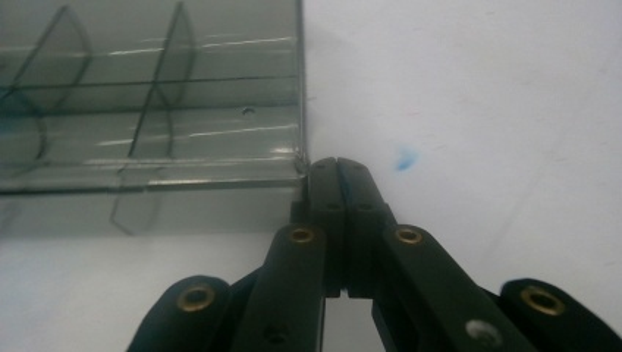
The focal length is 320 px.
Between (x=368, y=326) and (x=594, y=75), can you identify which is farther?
(x=594, y=75)

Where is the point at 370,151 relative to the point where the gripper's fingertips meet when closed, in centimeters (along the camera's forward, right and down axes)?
(2.9, 1.8, -1.7)

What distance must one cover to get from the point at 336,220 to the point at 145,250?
0.265 ft

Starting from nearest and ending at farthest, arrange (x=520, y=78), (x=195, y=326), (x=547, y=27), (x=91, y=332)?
(x=195, y=326) → (x=91, y=332) → (x=520, y=78) → (x=547, y=27)

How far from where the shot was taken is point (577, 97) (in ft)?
0.52

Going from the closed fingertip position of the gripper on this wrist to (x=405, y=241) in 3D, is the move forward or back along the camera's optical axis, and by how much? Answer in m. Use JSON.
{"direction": "back", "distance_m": 0.043}

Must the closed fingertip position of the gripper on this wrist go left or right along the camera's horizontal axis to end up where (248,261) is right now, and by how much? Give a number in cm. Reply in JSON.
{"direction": "left", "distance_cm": 3.1}

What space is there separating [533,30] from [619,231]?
0.13 m

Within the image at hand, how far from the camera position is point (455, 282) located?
2.25 inches

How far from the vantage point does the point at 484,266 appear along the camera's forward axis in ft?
0.38

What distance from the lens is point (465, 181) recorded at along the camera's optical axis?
134mm

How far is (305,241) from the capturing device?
0.230ft

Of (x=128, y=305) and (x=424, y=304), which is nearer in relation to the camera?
(x=424, y=304)

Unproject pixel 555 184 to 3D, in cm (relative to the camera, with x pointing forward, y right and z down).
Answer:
(13.3, 10.3, 0.4)

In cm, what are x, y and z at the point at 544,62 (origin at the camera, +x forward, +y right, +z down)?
(17.2, 12.8, -6.2)

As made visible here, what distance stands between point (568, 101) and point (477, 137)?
5.6 centimetres

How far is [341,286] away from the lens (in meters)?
0.08

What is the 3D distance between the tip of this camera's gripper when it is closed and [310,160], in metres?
0.02

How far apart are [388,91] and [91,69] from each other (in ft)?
0.52

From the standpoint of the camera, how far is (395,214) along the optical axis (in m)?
0.13

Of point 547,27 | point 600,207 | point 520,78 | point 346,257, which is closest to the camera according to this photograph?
point 346,257

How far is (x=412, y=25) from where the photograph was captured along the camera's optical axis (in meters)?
0.19

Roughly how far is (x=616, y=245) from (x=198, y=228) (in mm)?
158

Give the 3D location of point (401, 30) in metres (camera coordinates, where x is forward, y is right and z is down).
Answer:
(0.188, 0.054, -0.086)

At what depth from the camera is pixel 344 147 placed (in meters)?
0.14

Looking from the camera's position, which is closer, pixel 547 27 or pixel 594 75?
pixel 594 75

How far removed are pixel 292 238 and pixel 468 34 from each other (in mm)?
177
